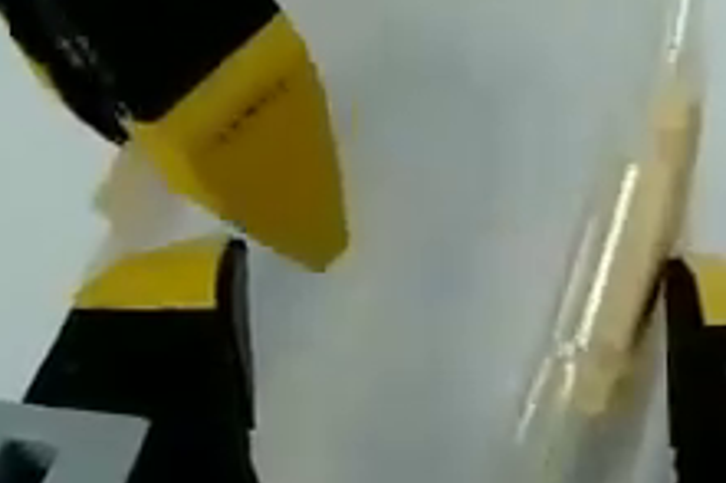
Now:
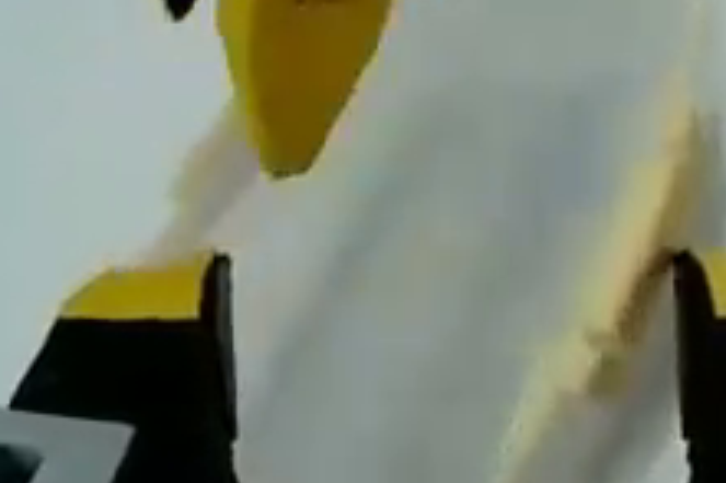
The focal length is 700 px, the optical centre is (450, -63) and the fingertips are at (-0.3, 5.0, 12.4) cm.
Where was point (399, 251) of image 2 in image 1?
[369, 252]
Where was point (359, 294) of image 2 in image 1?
[333, 299]
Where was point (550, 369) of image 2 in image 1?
[560, 387]
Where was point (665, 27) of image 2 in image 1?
[641, 5]
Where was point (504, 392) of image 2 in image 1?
[511, 410]
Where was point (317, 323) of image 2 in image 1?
[291, 331]
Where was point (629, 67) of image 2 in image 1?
[602, 48]
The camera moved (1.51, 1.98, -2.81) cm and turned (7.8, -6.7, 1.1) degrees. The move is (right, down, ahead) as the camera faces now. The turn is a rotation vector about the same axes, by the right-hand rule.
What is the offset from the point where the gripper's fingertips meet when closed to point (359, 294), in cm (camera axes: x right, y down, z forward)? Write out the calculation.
In image 1: (333, 299)
Lens distortion: large, but it has little effect on this depth
With the camera's turn undone = (333, 299) rotated by (-7.8, 6.7, -1.1) degrees = (418, 426)
Shift in y = 426 - 294 = 132 px
Pixels from centre = 426 - (-63) = 489 px
Depth = (focal length * move down - pixels from centre * move ahead) / shift = (700 * 1.98 - 489 * (-2.81)) / 132 = (1386 - (-1374.09)) / 132 = 2760.09 / 132 = 20.9 cm
Right of the camera: about -3.0 cm
Down from the camera: about 11.8 cm
Offset = (right, down, depth) - fingertips = (-3.0, 11.8, 20.9) - (-0.3, 5.0, 12.4) = (-2.7, 6.8, 8.5) cm
Between the fingers? no
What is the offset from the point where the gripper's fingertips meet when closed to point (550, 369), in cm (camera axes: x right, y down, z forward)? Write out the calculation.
In image 1: (560, 387)
Lens distortion: large, but it has little effect on this depth
With the camera's turn undone = (560, 387) rotated by (-7.8, 6.7, -1.1) degrees = (674, 548)
Shift in y = 548 - 369 = 179 px
Pixels from centre = 548 - (-63) = 611 px
Depth = (focal length * move down - pixels from centre * move ahead) / shift = (700 * 1.98 - 611 * (-2.81)) / 179 = (1386 - (-1716.91)) / 179 = 3102.91 / 179 = 17.3 cm
Right of the camera: about 2.9 cm
Down from the camera: about 12.5 cm
Offset = (right, down, depth) - fingertips = (2.9, 12.5, 17.3) - (-0.3, 5.0, 12.4) = (3.2, 7.5, 4.9) cm
Between the fingers? no
